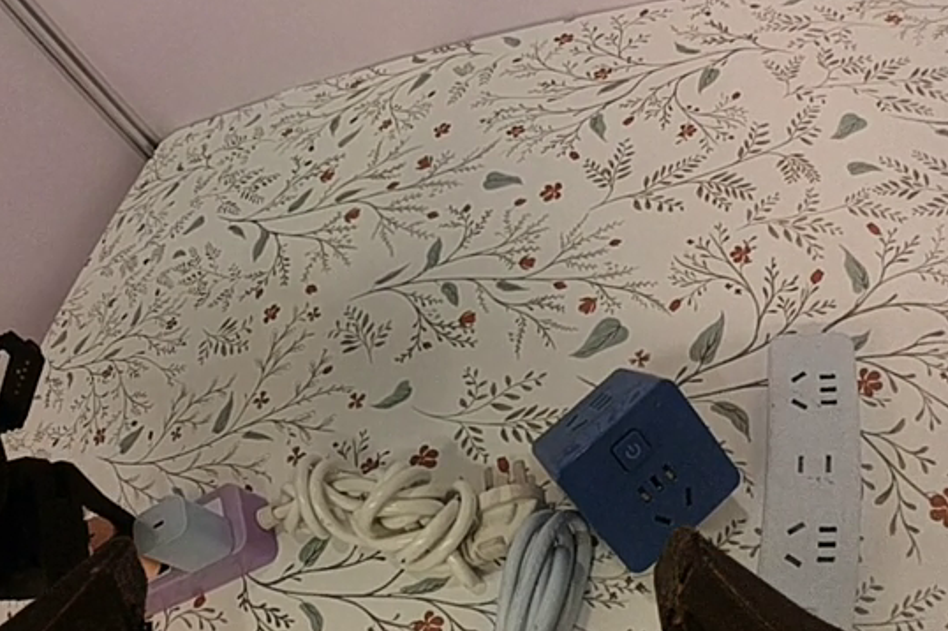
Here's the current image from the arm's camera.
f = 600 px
Input: In Hebrew reading order, which of the blue cube socket or the grey power strip would be read first?
Options: the grey power strip | the blue cube socket
Output: the grey power strip
Input: To make the grey power strip bump the blue cube socket by a sideways shove, should the shove go leftward or rightward, as the camera sees it?
Options: leftward | rightward
Output: leftward
